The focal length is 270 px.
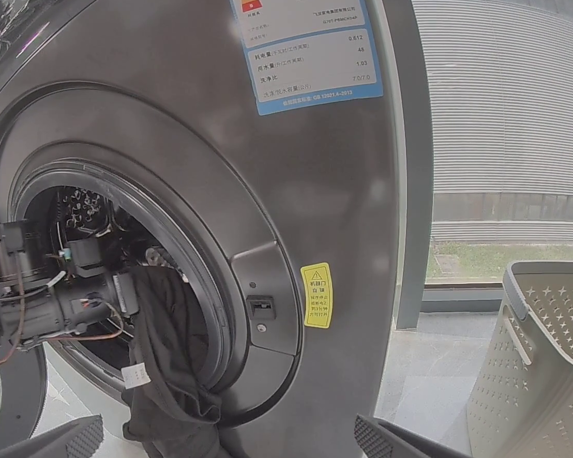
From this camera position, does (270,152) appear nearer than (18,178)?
Yes

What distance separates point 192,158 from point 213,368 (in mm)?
208

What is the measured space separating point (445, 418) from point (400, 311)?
33.3 cm

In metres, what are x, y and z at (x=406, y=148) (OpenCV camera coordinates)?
(0.276, -0.187, 0.612)

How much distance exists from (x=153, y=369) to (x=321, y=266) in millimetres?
190

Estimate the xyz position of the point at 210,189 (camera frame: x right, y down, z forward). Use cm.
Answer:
(-5.0, -2.7, 17.6)

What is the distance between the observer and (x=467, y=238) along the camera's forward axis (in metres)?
0.74

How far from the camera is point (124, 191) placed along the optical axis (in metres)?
0.18

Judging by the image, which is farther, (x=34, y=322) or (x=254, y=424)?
(x=254, y=424)

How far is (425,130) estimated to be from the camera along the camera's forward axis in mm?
590

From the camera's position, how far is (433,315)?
2.664 ft

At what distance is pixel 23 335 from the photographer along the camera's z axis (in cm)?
15.8

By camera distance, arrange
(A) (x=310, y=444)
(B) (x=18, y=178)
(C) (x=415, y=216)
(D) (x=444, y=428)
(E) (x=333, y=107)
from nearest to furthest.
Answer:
(E) (x=333, y=107) < (B) (x=18, y=178) < (A) (x=310, y=444) < (D) (x=444, y=428) < (C) (x=415, y=216)

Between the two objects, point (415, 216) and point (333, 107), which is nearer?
point (333, 107)

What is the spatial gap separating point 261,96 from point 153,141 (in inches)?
3.10

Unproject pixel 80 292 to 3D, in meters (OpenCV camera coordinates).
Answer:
(-0.198, 0.055, 0.206)

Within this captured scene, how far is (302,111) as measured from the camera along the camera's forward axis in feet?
0.47

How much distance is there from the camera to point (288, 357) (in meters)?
0.22

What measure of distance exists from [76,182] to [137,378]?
0.644 ft

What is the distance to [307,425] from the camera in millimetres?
251

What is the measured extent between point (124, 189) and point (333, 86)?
0.16 m

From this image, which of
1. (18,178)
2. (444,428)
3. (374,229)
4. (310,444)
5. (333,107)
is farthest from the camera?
(444,428)

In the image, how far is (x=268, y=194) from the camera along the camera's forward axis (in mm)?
166
